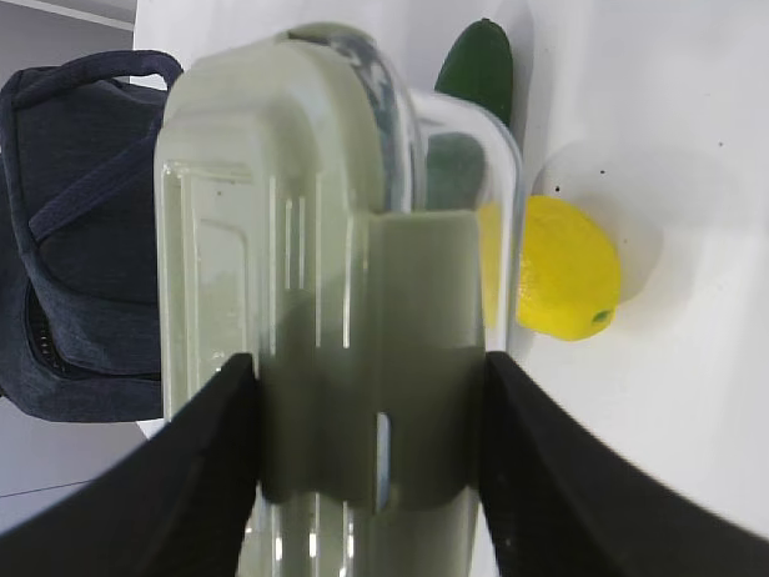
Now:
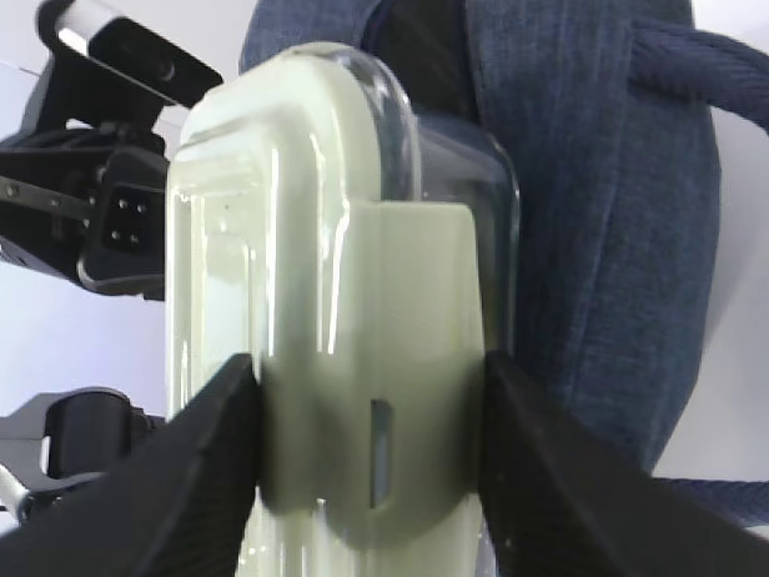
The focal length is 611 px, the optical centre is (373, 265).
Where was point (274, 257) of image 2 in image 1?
moved
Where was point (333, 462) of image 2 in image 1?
moved
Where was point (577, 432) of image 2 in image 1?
on the gripper
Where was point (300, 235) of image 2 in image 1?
moved
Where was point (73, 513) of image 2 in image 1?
on the gripper
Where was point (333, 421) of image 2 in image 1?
moved
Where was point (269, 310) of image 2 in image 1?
moved
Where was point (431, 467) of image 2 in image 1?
moved
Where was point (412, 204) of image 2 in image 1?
moved
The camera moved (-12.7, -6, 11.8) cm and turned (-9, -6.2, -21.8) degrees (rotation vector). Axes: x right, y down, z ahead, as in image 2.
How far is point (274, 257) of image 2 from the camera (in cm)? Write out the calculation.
In image 1: it moved, so can't triangulate
Depth by eye ≈ 10.1 cm
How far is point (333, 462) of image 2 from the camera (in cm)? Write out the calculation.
In image 1: it moved, so can't triangulate
Depth by eye ≈ 9.8 cm
